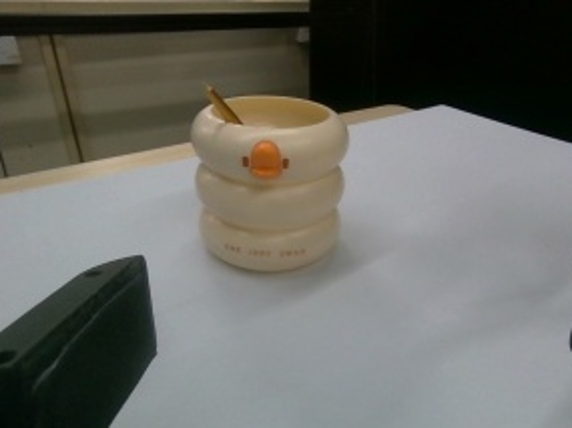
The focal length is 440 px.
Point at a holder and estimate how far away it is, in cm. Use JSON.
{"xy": [267, 183], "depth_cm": 25.8}
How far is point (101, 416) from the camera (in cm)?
7.1
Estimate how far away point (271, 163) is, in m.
0.25
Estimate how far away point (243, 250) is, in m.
0.28
